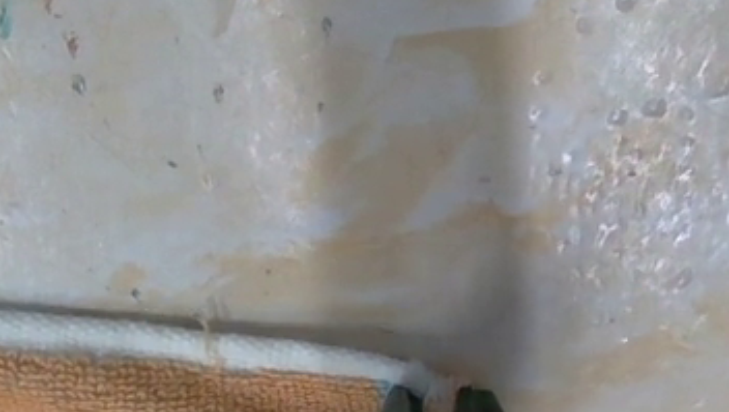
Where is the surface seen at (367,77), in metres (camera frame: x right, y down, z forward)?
(0.001, -0.018, 0.127)

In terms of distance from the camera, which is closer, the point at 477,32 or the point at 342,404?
the point at 477,32

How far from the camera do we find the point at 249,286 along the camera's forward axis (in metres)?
0.142

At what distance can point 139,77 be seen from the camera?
130 mm

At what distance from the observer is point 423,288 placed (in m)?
0.140

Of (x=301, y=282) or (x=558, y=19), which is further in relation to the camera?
(x=301, y=282)

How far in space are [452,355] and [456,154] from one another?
35 mm

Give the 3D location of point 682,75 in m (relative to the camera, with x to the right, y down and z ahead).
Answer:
(0.045, -0.018, 0.123)

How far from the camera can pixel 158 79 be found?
130mm

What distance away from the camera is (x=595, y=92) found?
125 millimetres

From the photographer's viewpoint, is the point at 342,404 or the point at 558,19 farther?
the point at 342,404

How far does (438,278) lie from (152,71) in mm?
51

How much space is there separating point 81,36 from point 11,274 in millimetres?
41

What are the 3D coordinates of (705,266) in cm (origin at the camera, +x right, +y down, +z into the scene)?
(5.3, 0.9, 13.4)

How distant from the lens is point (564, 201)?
0.132 meters

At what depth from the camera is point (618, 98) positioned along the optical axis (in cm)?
12.5

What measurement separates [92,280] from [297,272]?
32 millimetres

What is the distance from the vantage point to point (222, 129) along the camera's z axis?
13.2 cm

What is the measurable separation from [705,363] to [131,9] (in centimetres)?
10.2

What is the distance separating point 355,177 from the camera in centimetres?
13.3

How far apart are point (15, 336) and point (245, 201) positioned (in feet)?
0.149
